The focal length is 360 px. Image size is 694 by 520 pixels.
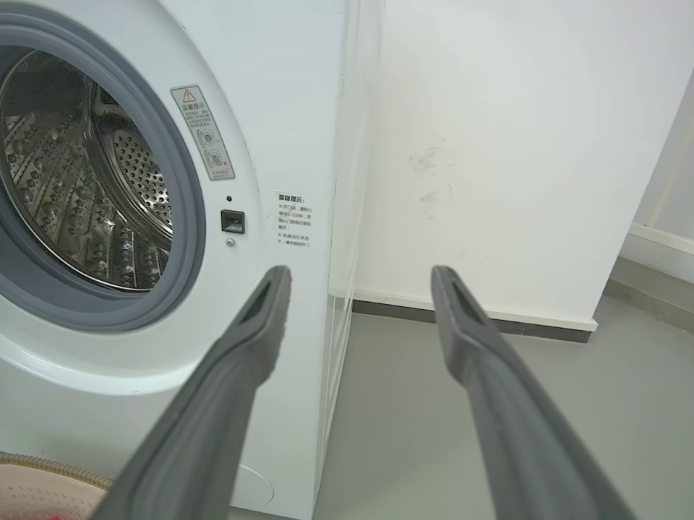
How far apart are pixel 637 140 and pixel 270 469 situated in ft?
3.249

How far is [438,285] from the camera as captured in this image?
0.104m

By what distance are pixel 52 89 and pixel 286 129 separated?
539mm

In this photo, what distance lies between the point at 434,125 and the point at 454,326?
834mm

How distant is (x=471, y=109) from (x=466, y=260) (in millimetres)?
380

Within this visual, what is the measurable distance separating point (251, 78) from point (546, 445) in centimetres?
29.5

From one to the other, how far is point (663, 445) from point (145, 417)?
0.963m

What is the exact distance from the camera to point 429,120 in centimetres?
82.8

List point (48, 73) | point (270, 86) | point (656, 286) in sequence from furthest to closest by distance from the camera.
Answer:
point (656, 286) → point (48, 73) → point (270, 86)

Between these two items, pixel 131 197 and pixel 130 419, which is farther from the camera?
pixel 131 197

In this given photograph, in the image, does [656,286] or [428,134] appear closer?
[428,134]

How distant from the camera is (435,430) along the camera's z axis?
0.715 meters

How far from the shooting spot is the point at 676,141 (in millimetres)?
1154

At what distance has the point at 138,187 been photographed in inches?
30.27

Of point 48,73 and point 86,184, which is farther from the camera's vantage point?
point 86,184

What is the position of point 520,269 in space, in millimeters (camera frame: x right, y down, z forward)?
(464, 26, 942)

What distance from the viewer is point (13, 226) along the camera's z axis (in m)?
0.478

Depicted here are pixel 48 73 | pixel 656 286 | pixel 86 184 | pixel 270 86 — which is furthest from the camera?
pixel 656 286

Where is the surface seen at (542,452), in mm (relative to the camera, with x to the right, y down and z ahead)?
(34, 34, 60)

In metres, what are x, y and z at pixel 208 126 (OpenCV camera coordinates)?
(-0.121, -0.118, 0.313)

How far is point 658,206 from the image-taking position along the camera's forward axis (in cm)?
123.6

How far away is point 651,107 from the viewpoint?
740 millimetres

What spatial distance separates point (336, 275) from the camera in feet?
1.323
